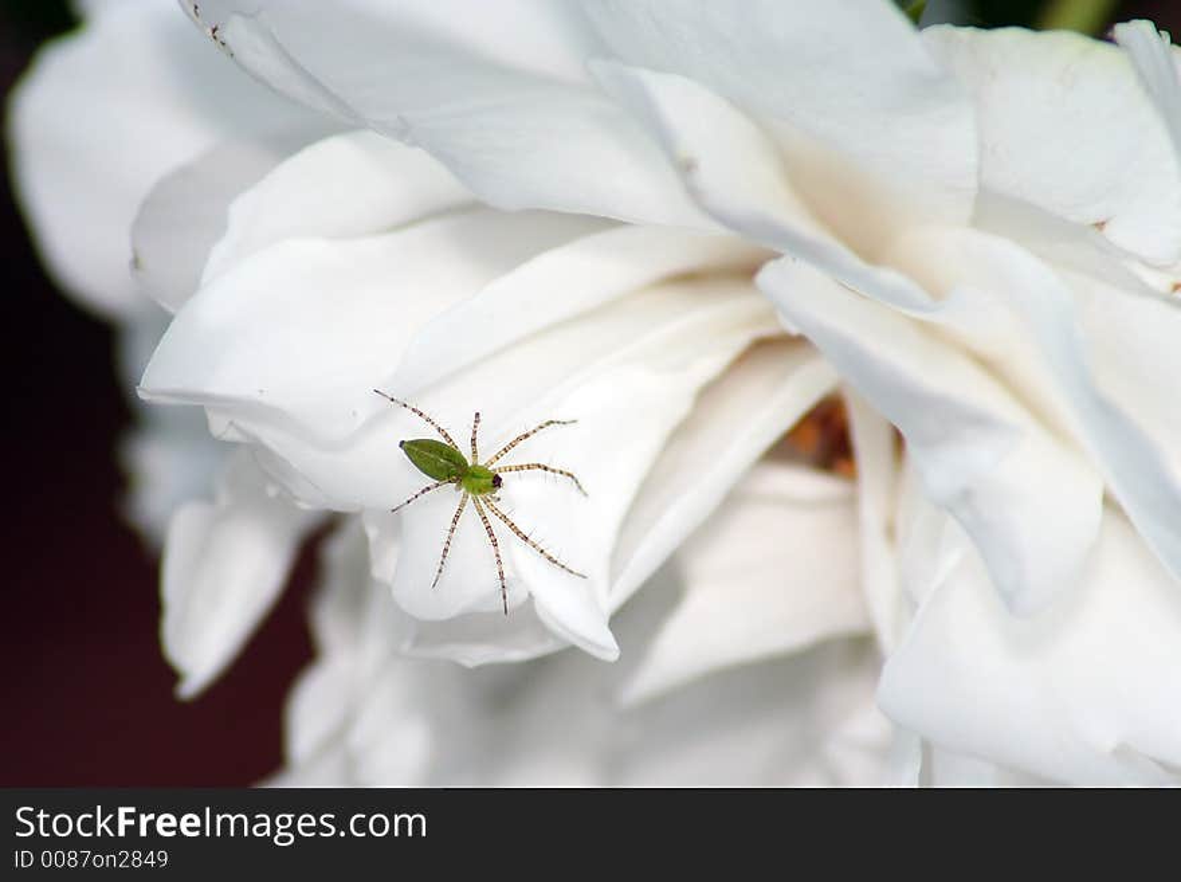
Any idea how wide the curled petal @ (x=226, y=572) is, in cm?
1.0

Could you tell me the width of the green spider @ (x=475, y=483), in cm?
1.6

